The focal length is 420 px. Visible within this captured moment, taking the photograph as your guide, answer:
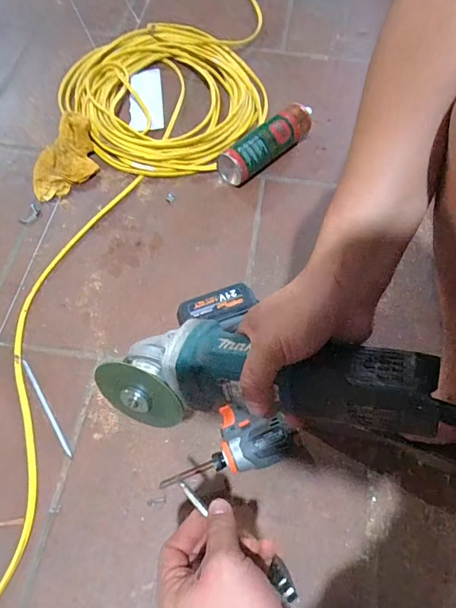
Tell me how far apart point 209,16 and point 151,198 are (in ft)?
2.097

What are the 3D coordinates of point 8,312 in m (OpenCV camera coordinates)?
(-0.346, 0.013, 0.671)

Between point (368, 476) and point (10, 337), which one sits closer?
point (368, 476)

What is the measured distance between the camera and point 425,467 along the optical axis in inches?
21.71

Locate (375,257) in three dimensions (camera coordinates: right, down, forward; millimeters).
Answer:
(108, -34, 309)

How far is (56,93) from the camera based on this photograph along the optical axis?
929 millimetres

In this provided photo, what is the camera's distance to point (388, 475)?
1.828 ft

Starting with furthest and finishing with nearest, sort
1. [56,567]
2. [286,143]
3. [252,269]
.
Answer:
[286,143]
[252,269]
[56,567]

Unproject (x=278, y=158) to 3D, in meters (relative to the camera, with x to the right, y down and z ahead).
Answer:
(0.094, -0.272, 0.791)

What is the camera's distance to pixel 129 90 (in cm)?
89.6

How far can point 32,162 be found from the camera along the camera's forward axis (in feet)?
2.707

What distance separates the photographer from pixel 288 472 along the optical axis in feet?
1.836

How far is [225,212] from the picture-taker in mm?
761

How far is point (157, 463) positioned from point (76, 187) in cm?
52.3

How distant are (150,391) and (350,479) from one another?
1.083ft

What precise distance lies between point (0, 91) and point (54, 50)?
181mm

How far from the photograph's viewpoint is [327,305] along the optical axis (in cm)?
30.9

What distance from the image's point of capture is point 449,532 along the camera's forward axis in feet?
1.709

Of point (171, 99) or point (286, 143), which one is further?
point (171, 99)

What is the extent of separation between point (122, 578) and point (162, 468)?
129 mm

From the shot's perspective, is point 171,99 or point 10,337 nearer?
point 10,337

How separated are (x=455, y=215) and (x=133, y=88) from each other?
0.805 m

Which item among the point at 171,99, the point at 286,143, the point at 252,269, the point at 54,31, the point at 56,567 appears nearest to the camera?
the point at 56,567
